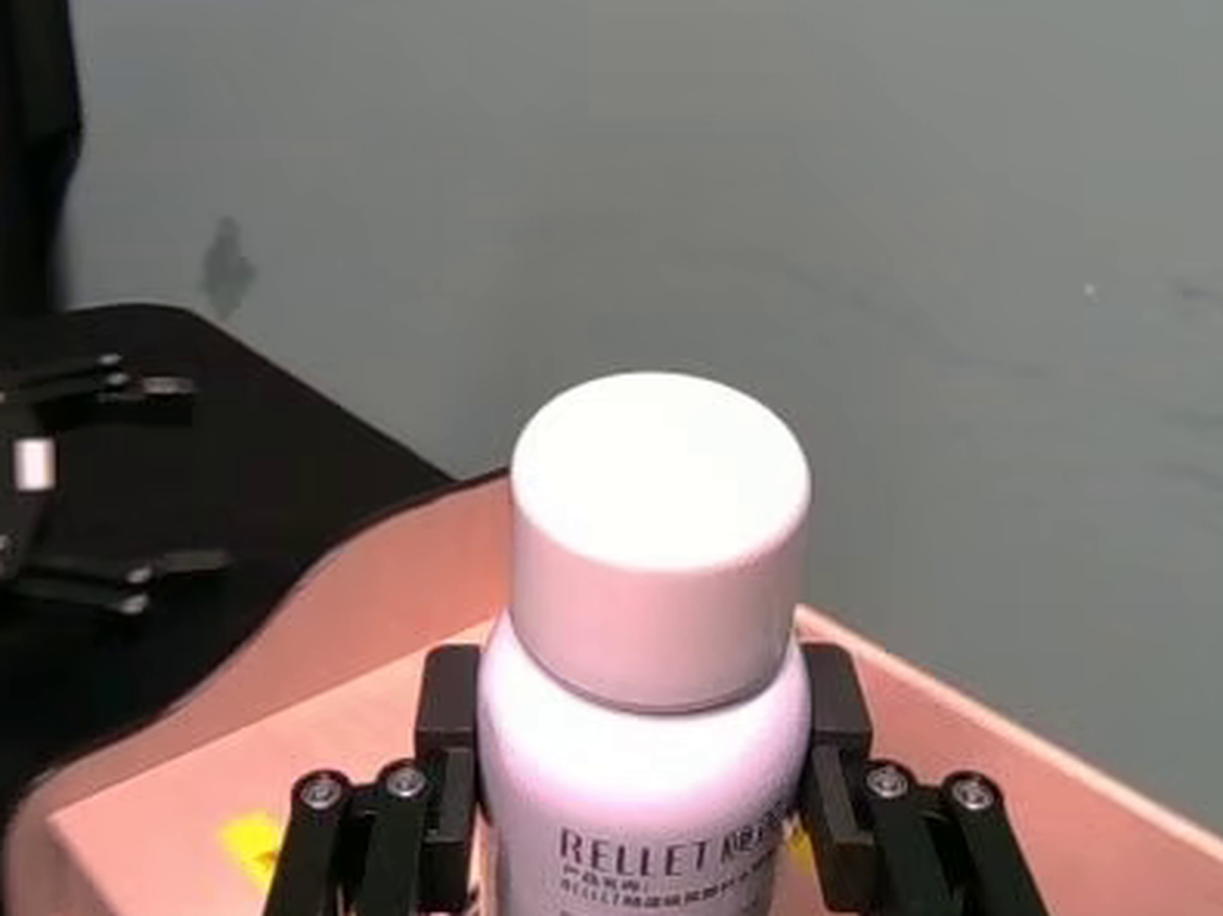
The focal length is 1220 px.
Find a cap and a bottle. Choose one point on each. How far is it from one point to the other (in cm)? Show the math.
Cap: at (661, 484), depth ≈ 13.2 cm
Bottle: at (639, 676), depth ≈ 12.8 cm
Offset across the image ≈ 2.0 cm
Depth offset = 13.2 - 12.8 = 0.4 cm
Straight-line distance = sqrt(offset across the image^2 + depth offset^2) = sqrt(2.0^2 + 0.4^2) = 2.0 cm
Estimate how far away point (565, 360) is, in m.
0.62
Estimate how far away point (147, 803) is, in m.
0.32
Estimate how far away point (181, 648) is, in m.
0.52
